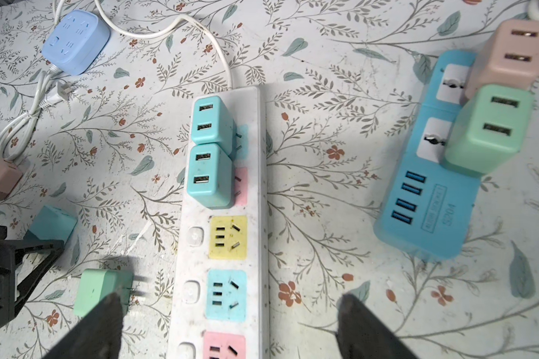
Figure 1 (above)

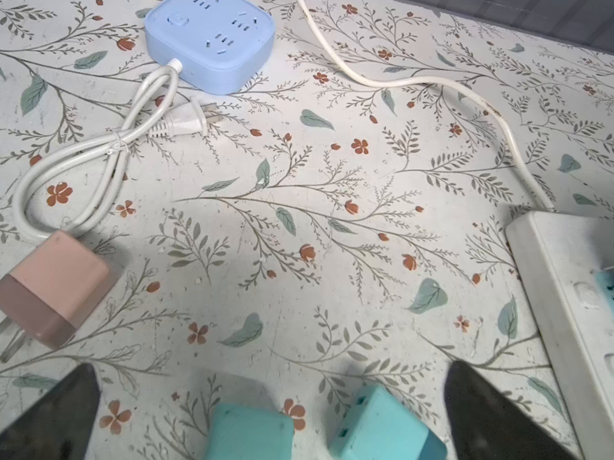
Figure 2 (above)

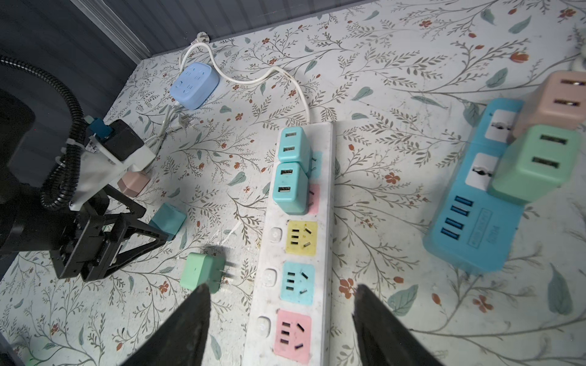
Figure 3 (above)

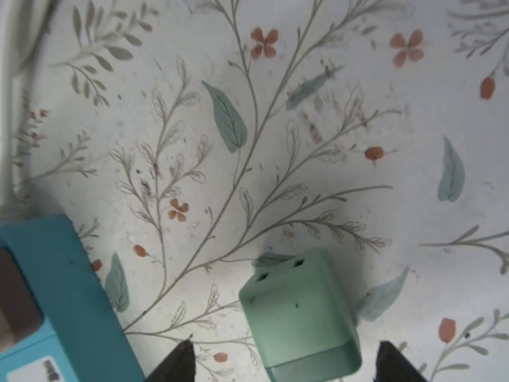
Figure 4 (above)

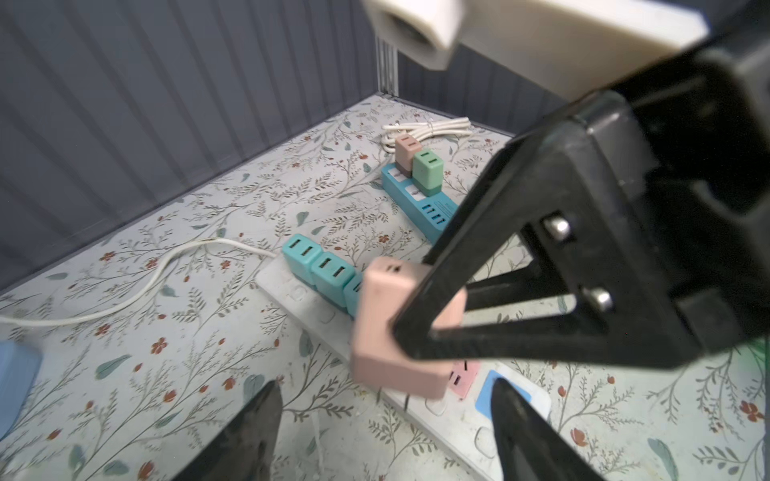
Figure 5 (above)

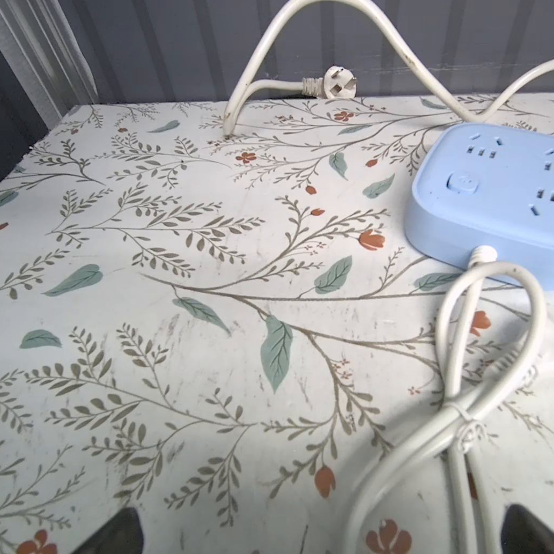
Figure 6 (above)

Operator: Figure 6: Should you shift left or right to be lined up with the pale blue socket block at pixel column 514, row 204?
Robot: Right for the pale blue socket block at pixel column 514, row 204.
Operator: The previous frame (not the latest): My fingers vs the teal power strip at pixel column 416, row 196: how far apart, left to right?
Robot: Maybe 0.048 meters right.
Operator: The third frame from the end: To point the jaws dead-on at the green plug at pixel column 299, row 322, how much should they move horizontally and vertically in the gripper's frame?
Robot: Adjust 0.007 meters right and 0.001 meters up.
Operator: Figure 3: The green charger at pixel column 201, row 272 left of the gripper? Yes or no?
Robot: yes
